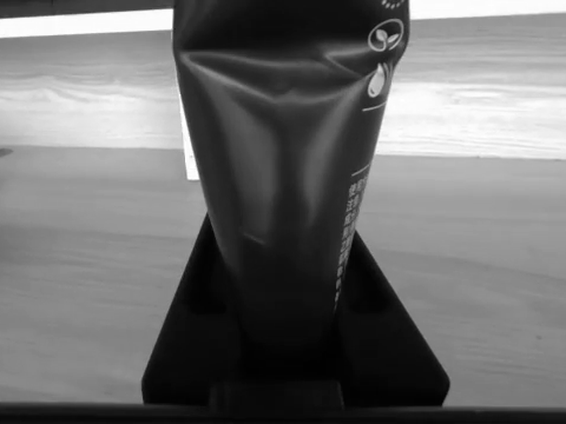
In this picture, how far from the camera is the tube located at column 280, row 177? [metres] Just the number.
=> 0.06
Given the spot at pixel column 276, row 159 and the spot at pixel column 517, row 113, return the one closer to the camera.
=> spot at pixel column 276, row 159
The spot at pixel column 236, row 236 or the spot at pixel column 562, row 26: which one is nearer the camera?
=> spot at pixel column 236, row 236
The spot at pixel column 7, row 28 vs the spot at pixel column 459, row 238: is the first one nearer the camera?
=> nope
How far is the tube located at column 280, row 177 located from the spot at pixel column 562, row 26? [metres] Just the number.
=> 0.46
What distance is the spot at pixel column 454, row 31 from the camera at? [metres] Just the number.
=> 0.41
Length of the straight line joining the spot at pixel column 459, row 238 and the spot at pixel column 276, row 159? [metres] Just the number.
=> 0.28
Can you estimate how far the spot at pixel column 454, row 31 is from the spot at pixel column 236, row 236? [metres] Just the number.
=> 0.43
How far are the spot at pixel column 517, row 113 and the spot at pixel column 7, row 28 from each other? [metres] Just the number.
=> 0.58
